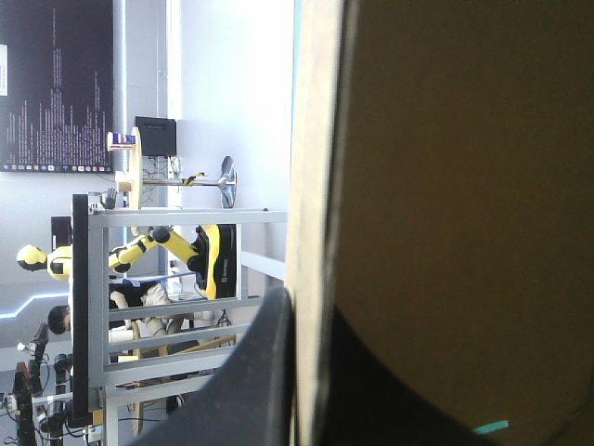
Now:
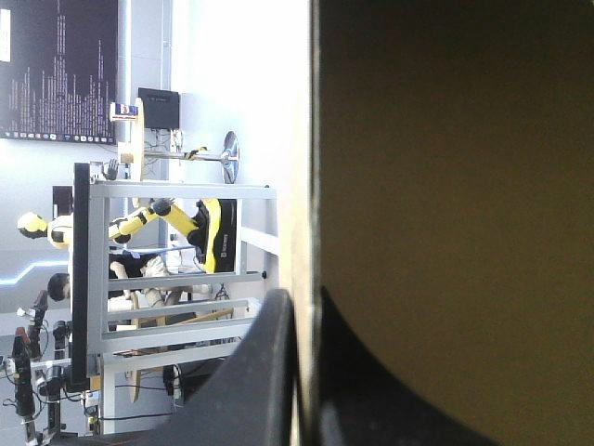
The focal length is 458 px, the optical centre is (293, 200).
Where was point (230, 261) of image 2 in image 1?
[231, 286]
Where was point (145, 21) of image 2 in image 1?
[140, 52]
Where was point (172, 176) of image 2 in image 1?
[170, 202]
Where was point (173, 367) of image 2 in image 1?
[176, 398]
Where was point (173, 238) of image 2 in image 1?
[172, 265]
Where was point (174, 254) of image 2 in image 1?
[174, 281]
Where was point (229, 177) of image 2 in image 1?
[228, 201]
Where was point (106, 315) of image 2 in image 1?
[107, 346]
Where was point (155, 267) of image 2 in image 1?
[155, 295]
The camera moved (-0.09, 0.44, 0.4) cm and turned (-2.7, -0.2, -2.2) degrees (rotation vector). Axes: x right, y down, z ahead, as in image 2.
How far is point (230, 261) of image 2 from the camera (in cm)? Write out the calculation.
Same point in image 1: (231, 286)
Lens distortion: small
Corrected for the turn = (231, 286) rotated by (2.7, 0.2, 2.2) degrees = (230, 261)
Parallax in x = 230 − 230 = 0 px, too small to triangulate
Depth ≈ 345.6 cm
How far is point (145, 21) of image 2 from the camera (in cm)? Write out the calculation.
Same point in image 1: (140, 52)
Lens distortion: small
Corrected for the turn = (140, 52) rotated by (2.7, 0.2, 2.2) degrees = (146, 22)
Parallax in x = 146 − 145 = 1 px, too small to triangulate
Depth ≈ 557.0 cm
